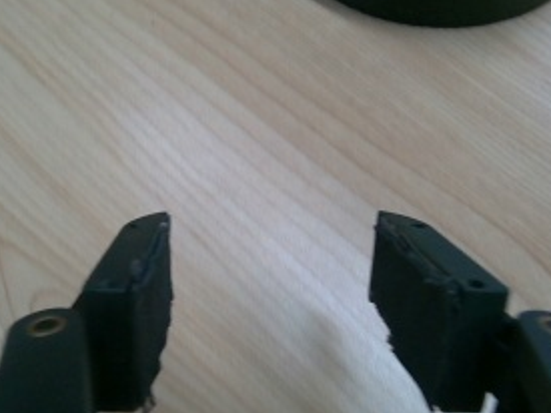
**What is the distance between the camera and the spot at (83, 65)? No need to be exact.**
Approx. 20 centimetres

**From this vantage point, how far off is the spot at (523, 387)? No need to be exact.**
Approx. 7 centimetres

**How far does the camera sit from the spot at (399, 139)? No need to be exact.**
Approx. 18 centimetres

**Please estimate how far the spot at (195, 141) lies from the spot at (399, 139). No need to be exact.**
Approx. 8 centimetres

